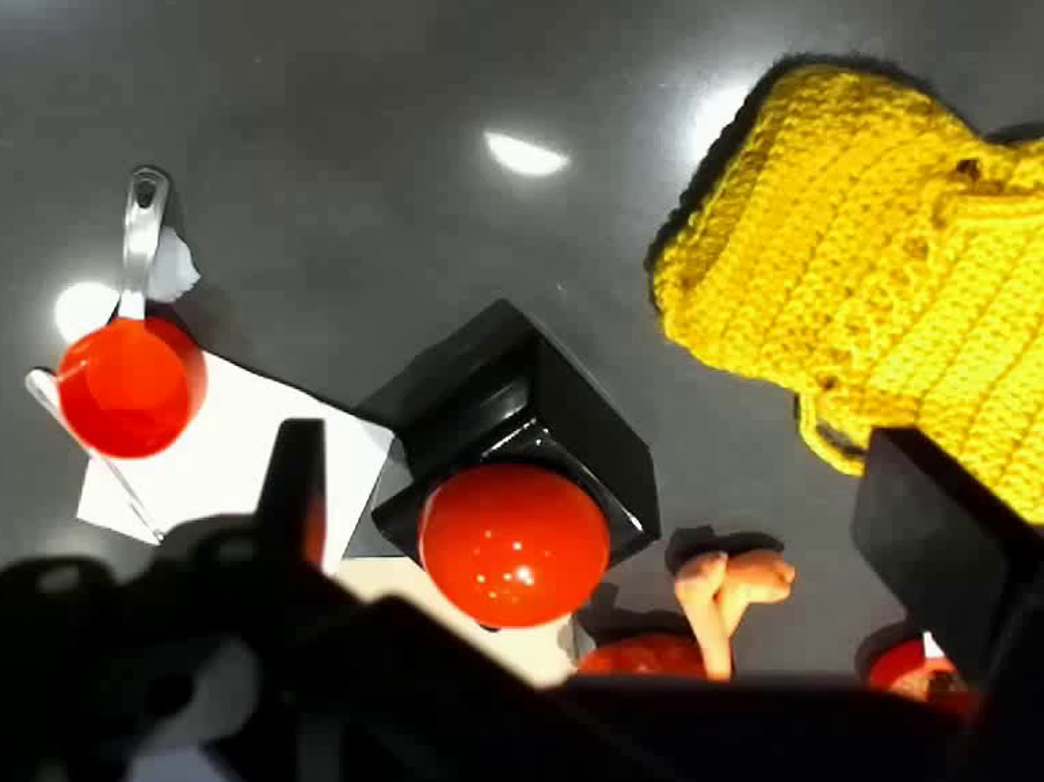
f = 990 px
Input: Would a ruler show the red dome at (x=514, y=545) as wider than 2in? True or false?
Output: True.
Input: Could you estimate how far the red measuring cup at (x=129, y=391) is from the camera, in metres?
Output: Roughly 0.524m.
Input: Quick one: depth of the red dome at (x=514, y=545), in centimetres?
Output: 43.1cm, roughly.
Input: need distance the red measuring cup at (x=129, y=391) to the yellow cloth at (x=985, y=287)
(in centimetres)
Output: That's roughly 40.8cm.
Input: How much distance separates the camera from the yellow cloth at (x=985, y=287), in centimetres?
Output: 42.1cm or so.
